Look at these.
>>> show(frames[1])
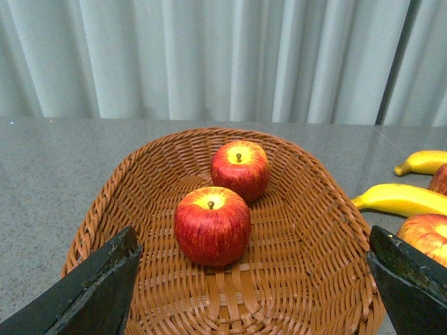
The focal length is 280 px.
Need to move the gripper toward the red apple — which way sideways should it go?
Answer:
right
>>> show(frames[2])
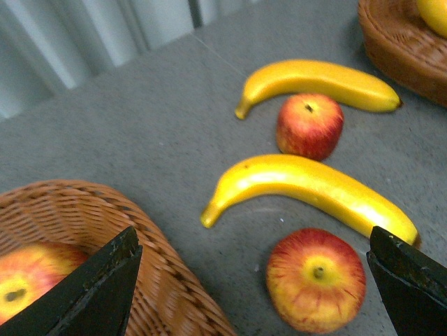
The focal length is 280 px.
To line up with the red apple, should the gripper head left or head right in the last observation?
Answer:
left
